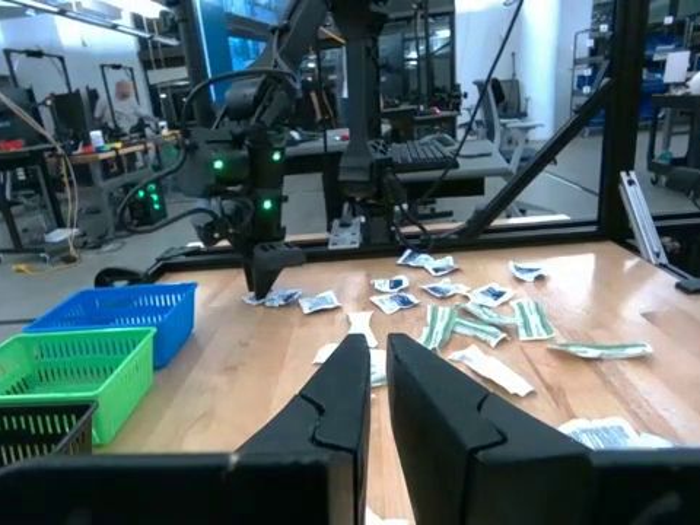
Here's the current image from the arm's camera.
From the camera, how far is the point at 689,254?
[1] 27 inches [2] 46 inches [3] 133 inches [4] 78 inches
1
what depth is the point at 331,411 at
[1] 4 inches [2] 3 inches [3] 2 inches
2
Going by depth from the camera, is the point at 136,57 the nearer one relative to the point at 358,146?
[1] No [2] Yes
1
Length of the straight line joining the point at 136,57 and the point at 331,411?
[1] 200 inches [2] 425 inches [3] 901 inches
1
